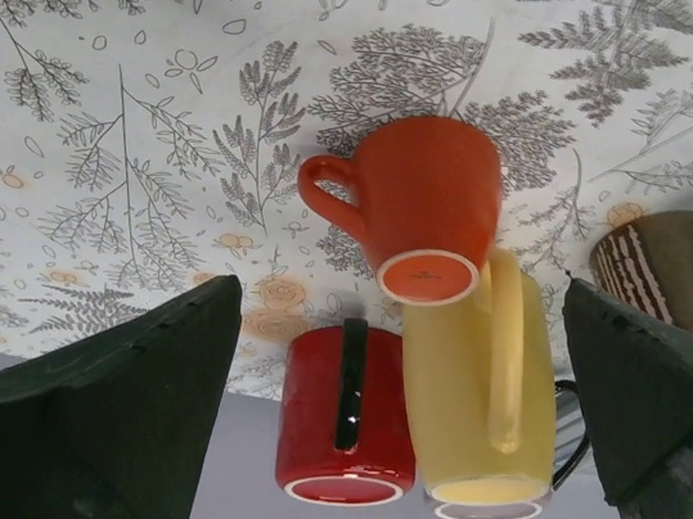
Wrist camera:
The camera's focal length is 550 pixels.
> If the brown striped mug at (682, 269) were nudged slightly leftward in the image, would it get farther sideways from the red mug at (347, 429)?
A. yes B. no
B.
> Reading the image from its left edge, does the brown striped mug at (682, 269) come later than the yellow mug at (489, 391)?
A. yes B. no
A.
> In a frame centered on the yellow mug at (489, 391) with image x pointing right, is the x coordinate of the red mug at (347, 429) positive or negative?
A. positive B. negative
B.
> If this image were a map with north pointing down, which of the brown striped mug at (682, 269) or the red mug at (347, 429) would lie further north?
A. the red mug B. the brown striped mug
A.
